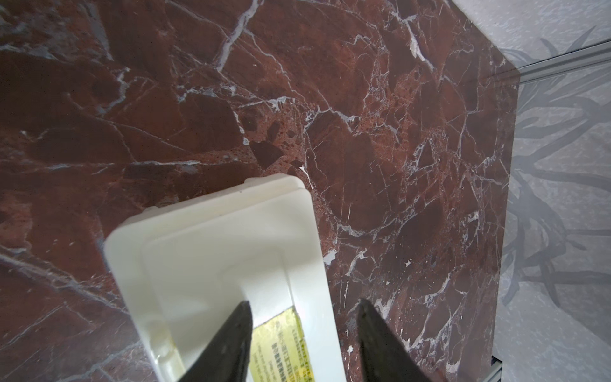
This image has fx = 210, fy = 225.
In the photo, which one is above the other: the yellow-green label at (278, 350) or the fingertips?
The fingertips.
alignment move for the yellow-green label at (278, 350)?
Left by 13 mm and down by 28 mm.
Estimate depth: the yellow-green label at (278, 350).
~107 mm.
